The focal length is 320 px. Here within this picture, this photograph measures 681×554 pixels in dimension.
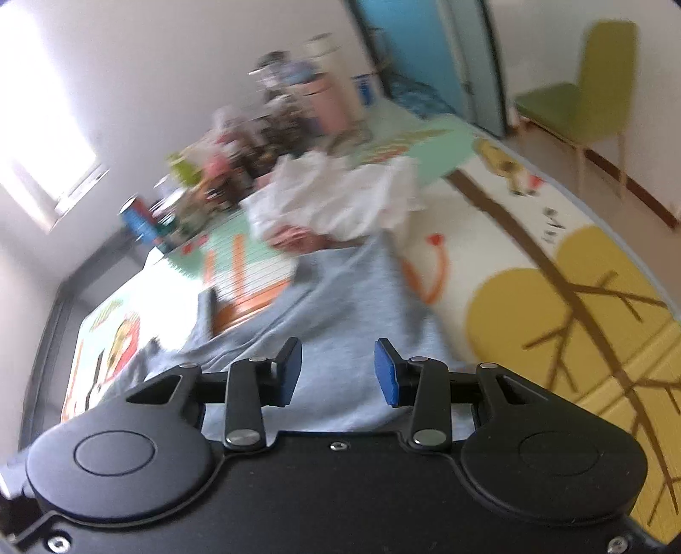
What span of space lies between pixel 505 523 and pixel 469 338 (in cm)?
29.2

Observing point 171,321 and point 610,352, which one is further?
point 171,321

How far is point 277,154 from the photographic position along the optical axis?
0.69 m

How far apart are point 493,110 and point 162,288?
81.63 inches

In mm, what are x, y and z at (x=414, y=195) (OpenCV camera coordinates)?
(98, -111, 408)

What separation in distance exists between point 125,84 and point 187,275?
1.11 metres

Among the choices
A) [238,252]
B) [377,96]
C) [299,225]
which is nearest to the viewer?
[299,225]

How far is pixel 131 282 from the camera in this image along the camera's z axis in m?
0.72

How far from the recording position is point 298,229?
457mm

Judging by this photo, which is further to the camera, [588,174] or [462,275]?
[588,174]

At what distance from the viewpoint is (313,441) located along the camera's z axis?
2.28 inches

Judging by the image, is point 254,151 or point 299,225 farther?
point 254,151

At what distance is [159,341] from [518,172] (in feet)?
2.25

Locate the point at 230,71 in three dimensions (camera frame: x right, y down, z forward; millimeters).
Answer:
(-462, -865, 1075)

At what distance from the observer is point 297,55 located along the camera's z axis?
42.99 inches

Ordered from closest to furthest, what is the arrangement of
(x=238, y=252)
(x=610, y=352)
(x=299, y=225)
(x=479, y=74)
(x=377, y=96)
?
(x=610, y=352)
(x=299, y=225)
(x=238, y=252)
(x=377, y=96)
(x=479, y=74)

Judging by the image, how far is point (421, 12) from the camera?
1579 millimetres

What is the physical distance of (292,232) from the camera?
46.8 centimetres

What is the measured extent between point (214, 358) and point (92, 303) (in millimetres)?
1861

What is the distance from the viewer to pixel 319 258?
1.436ft

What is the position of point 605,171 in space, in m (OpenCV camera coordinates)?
(1.528, -0.618, 1.293)

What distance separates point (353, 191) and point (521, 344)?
31.2cm

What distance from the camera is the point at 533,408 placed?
2.42 inches
